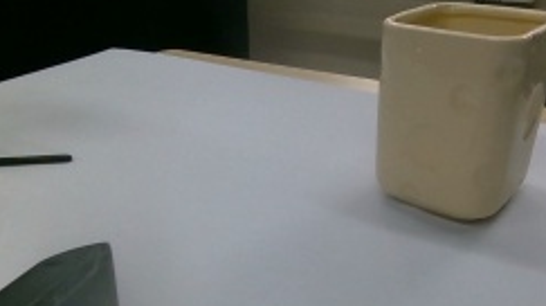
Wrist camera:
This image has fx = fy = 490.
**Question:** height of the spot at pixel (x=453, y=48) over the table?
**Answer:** It's 10 cm up.

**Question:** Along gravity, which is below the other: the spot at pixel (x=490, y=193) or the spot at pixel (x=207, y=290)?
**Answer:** The spot at pixel (x=207, y=290) is lower.

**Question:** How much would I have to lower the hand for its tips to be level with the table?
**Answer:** The tips are 10 cm up.

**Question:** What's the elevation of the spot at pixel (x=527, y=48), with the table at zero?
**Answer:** It's 10 cm up.

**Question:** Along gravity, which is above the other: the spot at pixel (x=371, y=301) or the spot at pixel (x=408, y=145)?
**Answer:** The spot at pixel (x=408, y=145) is higher.

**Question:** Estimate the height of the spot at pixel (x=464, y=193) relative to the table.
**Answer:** It's 2 cm up.

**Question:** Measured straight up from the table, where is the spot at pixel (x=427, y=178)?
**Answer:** It's 3 cm up.

